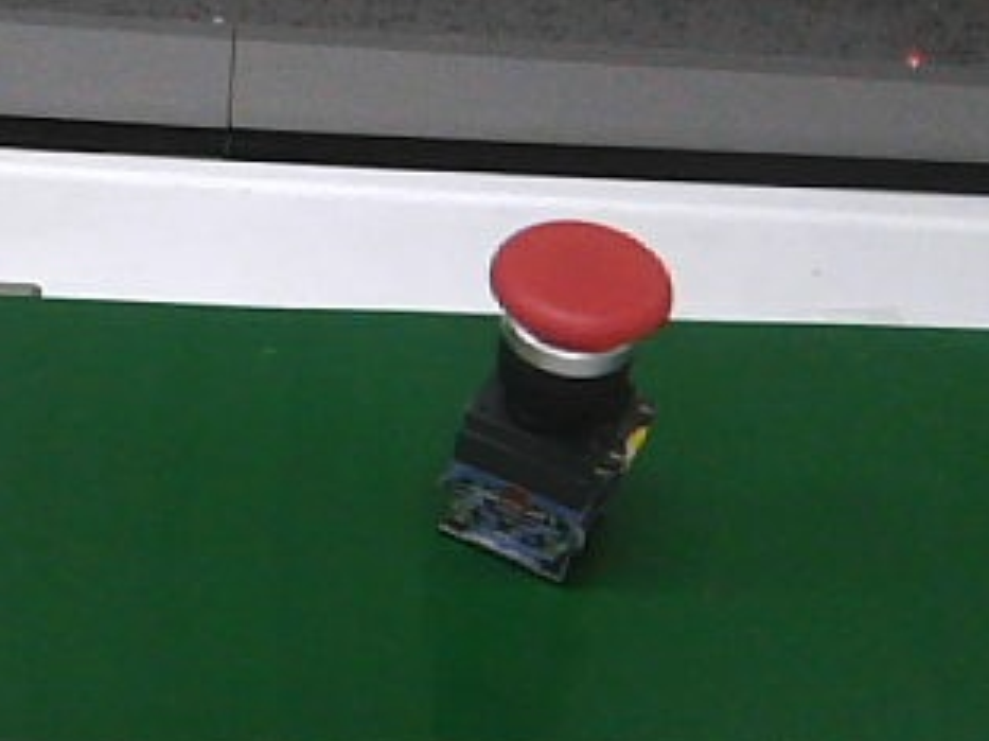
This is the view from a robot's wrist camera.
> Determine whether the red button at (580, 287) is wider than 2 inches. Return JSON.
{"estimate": false}
